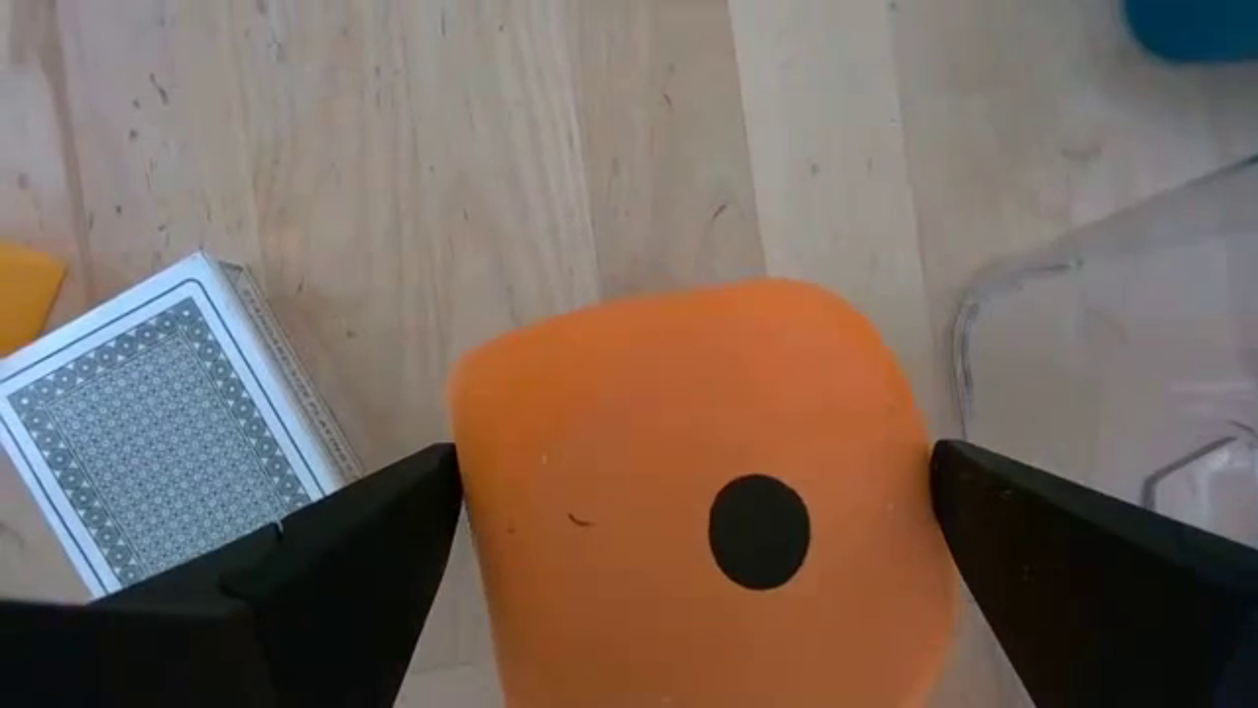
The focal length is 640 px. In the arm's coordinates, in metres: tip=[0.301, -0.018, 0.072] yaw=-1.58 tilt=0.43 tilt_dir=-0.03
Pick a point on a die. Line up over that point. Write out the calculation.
Die: pixel (686, 522)
Spot straight below the gripper: (693, 465)
Gap right in the picture ≈ -0.002 m
Gap up in the picture ≈ -0.008 m
Picture right, in the arm's axes = (cos(yaw), sin(yaw)) = (cos(-1.58), sin(-1.58)) = (-0.009, -1.000)
Picture up, in the arm's axes = (-sin(yaw), cos(yaw)) = (1.000, -0.009)
Move = gap right * picture right + gap up * picture up = -0.002 * (-0.009, -1.000) + (-0.008) * (1.000, -0.009) = (-0.008, 0.002) m
Target = tip + move = (0.301, -0.018) + (-0.008, 0.002) = (0.293, -0.016) m
Length of the move = sqrt((-0.008)^2 + 0.002^2) = 0.008 m
Lined up to begin with (within 0.02 m)? 0.008 < 0.02, so yes
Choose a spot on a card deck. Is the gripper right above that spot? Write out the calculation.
Card deck: pixel (170, 443)
Spot straight below the gripper: (693, 465)
Gap right in the picture ≈ -0.125 m
Gap up in the picture ≈ 0.001 m
Picture right, in the arm's axes = (cos(yaw), sin(yaw)) = (cos(-1.58), sin(-1.58)) = (-0.009, -1.000)
Picture up, in the arm's axes = (-sin(yaw), cos(yaw)) = (1.000, -0.009)
Move = gap right * picture right + gap up * picture up = -0.125 * (-0.009, -1.000) + 0.001 * (1.000, -0.009) = (0.002, 0.125) m
Target = tip + move = (0.301, -0.018) + (0.002, 0.125) = (0.303, 0.107) m
Length of the move = sqrt(0.002^2 + 0.125^2) = 0.125 m
Lined up (within 0.02 m)? 0.125 >= 0.02, so no
